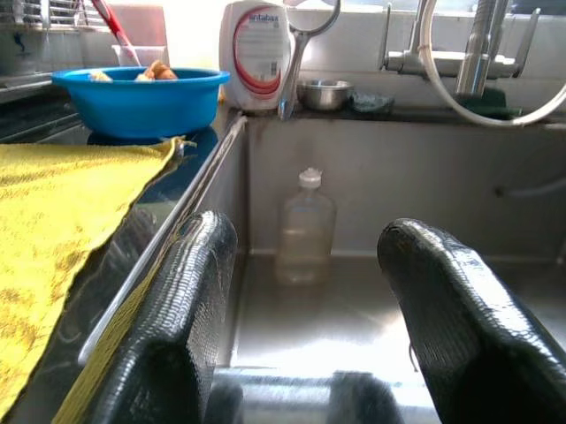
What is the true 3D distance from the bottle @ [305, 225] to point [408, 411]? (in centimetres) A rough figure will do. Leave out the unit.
41
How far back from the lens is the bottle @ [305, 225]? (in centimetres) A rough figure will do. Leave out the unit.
49
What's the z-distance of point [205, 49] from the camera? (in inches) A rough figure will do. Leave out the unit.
19
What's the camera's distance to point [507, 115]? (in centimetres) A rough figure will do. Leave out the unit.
49
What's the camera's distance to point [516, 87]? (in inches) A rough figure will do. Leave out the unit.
21
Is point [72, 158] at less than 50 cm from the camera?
Yes
